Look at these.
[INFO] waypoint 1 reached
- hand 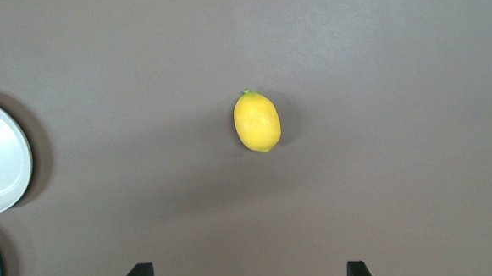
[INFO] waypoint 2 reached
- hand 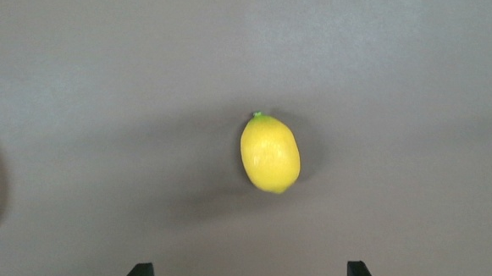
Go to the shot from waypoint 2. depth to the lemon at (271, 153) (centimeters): 33.7
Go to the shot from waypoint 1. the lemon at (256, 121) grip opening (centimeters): 7.1
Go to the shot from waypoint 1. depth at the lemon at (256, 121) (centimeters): 44.1
